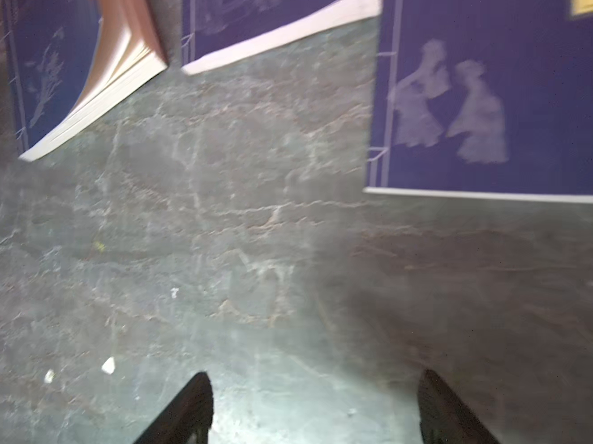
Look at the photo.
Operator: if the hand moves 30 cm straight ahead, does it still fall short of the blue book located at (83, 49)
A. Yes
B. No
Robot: B
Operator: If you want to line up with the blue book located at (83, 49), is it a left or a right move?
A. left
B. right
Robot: A
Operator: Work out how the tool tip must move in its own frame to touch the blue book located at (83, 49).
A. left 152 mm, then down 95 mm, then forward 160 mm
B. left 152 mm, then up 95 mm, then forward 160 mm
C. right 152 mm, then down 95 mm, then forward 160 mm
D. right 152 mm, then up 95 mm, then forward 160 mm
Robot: B
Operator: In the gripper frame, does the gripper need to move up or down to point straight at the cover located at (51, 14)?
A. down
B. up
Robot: B
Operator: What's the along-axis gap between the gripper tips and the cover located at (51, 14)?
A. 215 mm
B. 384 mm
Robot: A
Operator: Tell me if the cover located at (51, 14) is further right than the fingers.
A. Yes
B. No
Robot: B
